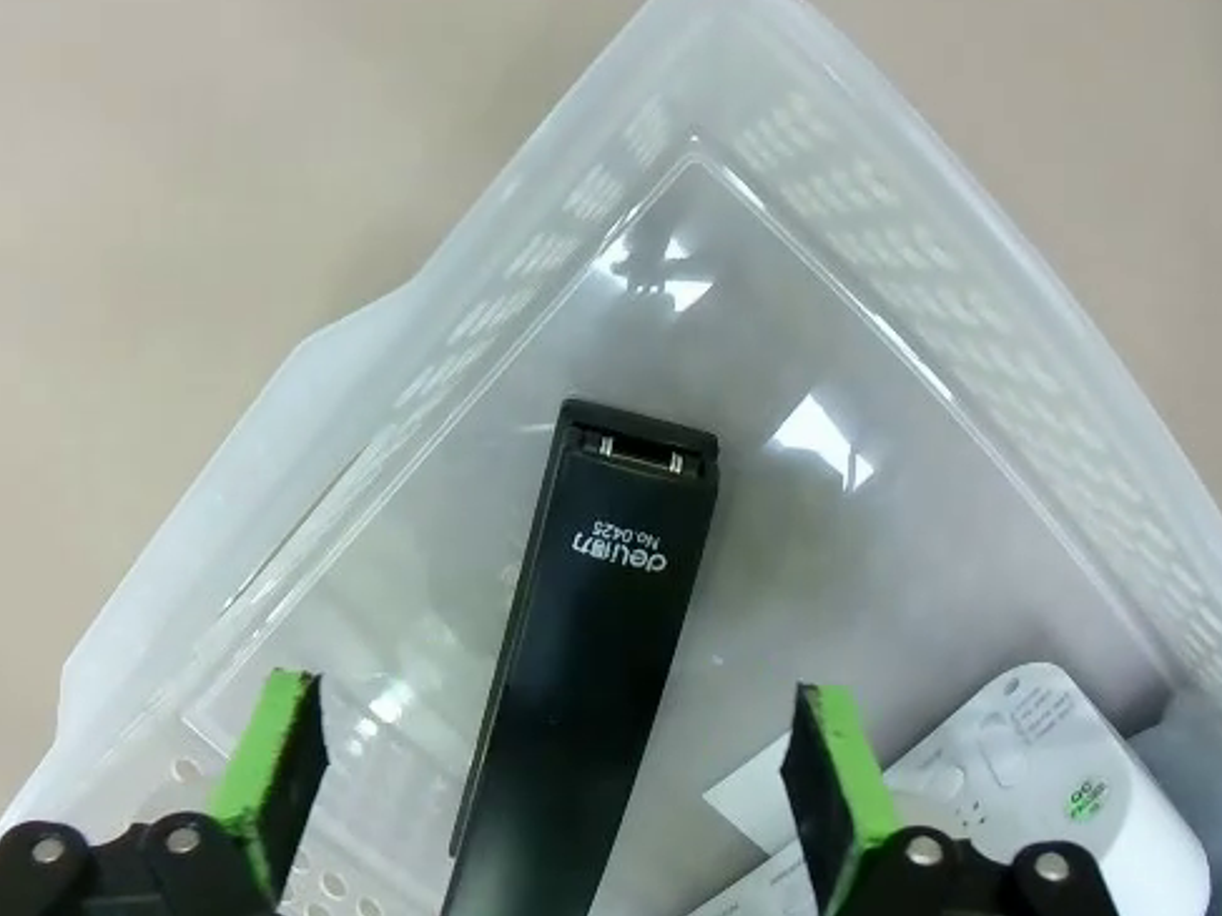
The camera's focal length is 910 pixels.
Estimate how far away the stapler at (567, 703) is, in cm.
18.4
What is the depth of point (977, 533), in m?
0.18
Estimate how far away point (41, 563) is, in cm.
22.3
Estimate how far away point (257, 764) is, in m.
0.12
